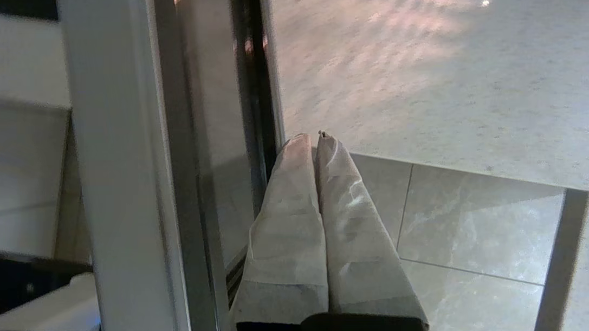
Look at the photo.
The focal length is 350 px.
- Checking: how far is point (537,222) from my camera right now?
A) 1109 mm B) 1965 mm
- A
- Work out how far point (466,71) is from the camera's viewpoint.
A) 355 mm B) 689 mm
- A
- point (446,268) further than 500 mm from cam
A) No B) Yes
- B
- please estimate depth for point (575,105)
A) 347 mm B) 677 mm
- A
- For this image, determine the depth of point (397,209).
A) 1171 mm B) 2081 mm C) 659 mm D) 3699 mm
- A
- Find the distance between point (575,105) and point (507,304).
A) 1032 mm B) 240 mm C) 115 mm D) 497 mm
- A
